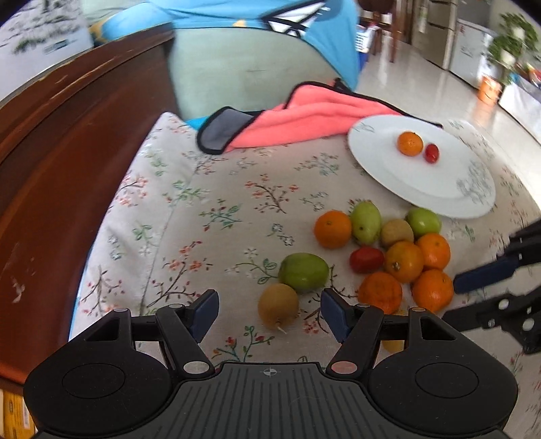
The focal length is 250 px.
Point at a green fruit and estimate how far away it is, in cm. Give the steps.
Position in the image: (303, 272)
Edge pixels: (281, 261), (325, 283)
Size in the image = √((325 − 281)² + (283 − 261)²) = 49 px
Actual size ≈ 3.4 cm
Distance from the camera = focal length × actual size / size in the image = 250 × 3.4 / 49 = 17.3 cm
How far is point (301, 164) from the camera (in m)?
0.277
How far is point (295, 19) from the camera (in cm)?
27.0
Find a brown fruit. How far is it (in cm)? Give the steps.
Position in the image: (278, 306)
Edge pixels: (276, 329), (279, 283)
Size in the image = √((279 − 276)² + (329 − 283)²) = 46 px
Actual size ≈ 3.0 cm
Distance from the camera = focal length × actual size / size in the image = 250 × 3.0 / 46 = 16.3 cm
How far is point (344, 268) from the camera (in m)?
0.187
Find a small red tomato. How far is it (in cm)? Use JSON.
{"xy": [431, 153], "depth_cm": 25.4}
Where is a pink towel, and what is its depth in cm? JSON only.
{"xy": [304, 122], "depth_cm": 30.0}
